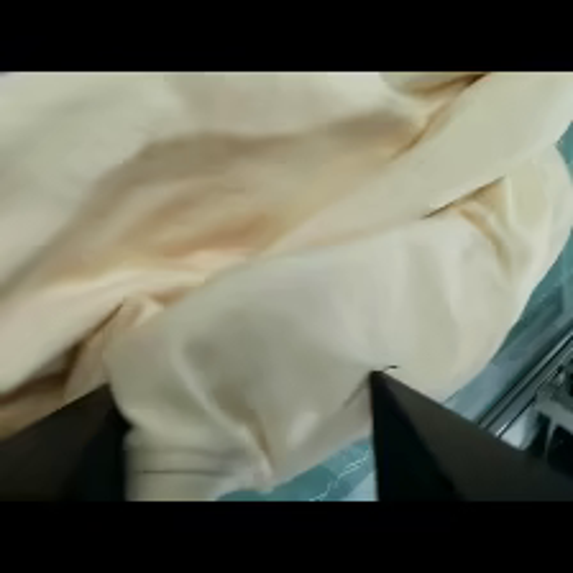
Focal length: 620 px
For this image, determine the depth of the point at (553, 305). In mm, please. Depth: 507 millimeters.
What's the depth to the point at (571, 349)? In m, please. That's 0.559 meters.
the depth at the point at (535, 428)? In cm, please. Looks like 56.6 centimeters.
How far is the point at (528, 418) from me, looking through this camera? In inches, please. About 21.1 inches from the camera.
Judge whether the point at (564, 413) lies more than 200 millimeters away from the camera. yep
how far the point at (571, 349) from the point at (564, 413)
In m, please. approx 0.059 meters
